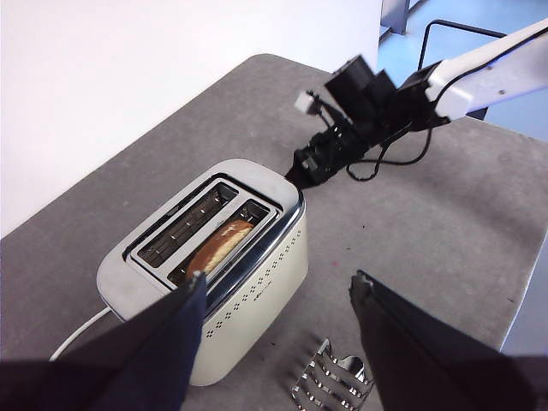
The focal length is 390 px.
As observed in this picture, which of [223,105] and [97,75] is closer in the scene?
[97,75]

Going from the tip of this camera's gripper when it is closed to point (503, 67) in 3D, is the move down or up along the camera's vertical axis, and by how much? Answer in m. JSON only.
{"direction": "up", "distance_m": 0.175}

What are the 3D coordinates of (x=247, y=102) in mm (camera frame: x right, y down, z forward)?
(-79, -251, 942)

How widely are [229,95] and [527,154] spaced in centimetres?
65.8

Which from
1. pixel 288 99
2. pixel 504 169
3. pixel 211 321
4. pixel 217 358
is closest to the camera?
pixel 211 321

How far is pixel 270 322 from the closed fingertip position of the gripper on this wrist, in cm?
43.0

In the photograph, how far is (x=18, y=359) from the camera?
572mm

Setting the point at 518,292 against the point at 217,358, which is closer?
the point at 217,358

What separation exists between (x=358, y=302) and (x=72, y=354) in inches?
3.13

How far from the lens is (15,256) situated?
69.5 centimetres

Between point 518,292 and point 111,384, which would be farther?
point 518,292

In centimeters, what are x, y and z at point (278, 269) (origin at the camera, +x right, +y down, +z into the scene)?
(-0.2, 7.9, 48.2)

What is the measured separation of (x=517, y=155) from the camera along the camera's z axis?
2.447 ft

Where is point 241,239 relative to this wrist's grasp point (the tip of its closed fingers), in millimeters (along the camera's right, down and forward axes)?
(-46, 12, 321)

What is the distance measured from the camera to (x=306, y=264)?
0.580 m

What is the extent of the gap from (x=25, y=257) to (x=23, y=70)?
318mm

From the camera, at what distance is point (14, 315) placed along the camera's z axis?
62.0 centimetres

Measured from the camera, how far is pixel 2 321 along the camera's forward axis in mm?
614

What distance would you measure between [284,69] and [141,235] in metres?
0.703

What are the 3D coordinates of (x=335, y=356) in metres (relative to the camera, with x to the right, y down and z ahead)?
(0.075, 0.207, 0.534)

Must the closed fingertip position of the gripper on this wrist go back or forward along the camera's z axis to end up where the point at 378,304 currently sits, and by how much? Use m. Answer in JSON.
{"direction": "back", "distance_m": 0.028}

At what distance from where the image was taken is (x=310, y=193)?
0.732 metres

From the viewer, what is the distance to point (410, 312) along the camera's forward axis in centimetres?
9.9

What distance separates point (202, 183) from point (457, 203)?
17.66 inches

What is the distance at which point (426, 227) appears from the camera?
0.659 meters

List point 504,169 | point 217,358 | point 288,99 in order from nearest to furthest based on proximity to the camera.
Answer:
point 217,358 → point 504,169 → point 288,99

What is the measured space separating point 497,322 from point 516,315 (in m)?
0.033
